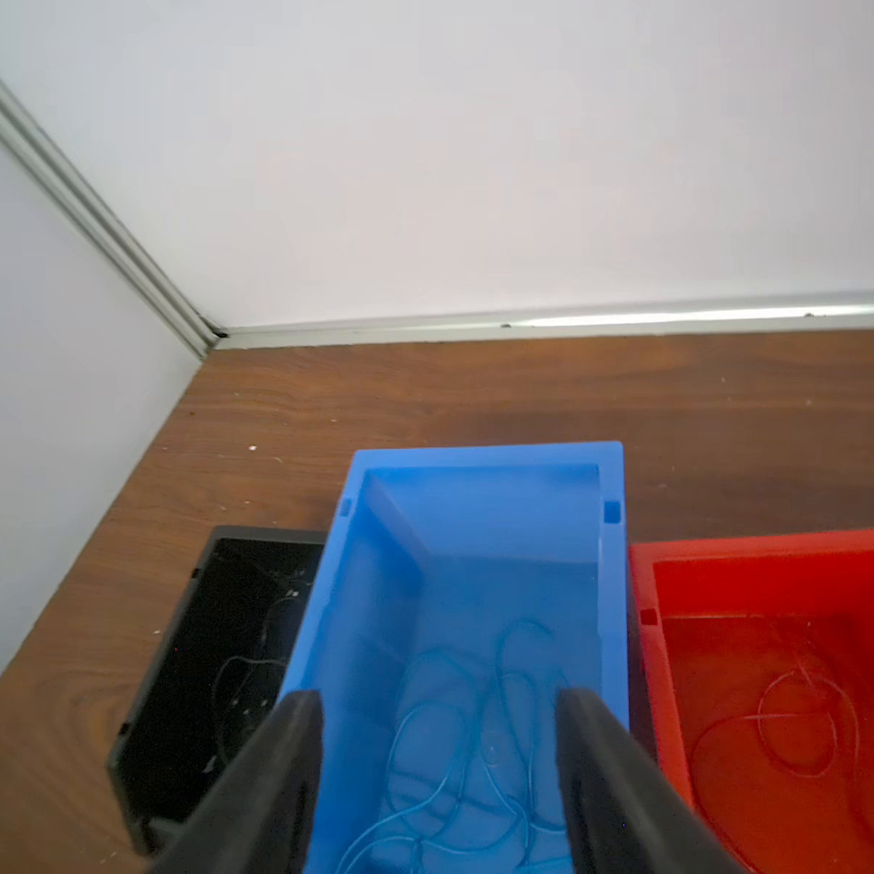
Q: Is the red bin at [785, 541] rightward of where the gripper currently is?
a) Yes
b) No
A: a
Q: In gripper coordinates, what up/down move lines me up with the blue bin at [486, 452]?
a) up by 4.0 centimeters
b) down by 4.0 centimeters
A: b
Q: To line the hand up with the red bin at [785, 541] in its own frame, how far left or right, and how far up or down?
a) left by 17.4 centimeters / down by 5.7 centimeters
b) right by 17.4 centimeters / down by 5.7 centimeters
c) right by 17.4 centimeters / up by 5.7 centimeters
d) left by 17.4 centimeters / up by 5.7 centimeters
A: b
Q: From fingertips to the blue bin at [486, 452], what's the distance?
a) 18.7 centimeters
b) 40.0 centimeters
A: a
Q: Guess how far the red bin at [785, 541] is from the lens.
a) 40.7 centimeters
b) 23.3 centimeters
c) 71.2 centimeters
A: b
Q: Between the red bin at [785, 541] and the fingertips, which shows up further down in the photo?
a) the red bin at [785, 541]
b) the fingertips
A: b
